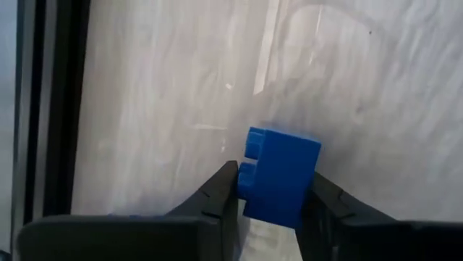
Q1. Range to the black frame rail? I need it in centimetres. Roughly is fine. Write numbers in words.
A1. Twelve centimetres.

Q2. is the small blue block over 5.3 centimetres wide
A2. No.

